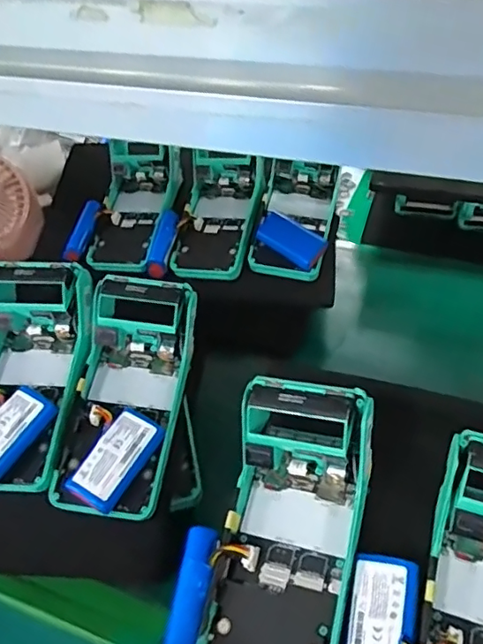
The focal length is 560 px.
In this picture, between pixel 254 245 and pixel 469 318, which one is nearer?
pixel 254 245

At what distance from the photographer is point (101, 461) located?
0.382 metres

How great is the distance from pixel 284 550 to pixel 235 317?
0.890 feet

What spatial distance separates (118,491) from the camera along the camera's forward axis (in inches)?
14.84

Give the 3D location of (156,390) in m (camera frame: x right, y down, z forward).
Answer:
(-0.066, 0.053, 0.440)

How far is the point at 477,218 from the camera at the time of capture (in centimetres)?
68.0

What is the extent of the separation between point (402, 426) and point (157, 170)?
0.417m

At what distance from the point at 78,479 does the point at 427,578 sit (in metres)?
0.221

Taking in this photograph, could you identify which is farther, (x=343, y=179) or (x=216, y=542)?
(x=343, y=179)

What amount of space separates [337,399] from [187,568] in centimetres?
13.2

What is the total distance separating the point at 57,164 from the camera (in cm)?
72.4

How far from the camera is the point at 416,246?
27.93 inches

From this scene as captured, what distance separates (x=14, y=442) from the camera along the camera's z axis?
391 mm

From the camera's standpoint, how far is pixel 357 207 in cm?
77.8

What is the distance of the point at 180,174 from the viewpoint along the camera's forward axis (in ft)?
2.143

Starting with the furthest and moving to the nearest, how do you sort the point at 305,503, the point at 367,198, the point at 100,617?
the point at 367,198 → the point at 100,617 → the point at 305,503

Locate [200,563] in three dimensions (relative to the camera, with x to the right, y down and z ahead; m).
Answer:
(-0.024, 0.141, 0.335)

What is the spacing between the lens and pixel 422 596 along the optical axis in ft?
0.993

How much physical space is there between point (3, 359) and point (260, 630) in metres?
0.285

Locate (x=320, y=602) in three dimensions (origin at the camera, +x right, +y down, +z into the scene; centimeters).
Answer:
(4.4, 15.7, 32.0)

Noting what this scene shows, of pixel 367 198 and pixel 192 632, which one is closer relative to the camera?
pixel 192 632

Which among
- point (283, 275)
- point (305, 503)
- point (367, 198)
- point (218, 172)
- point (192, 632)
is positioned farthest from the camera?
point (367, 198)
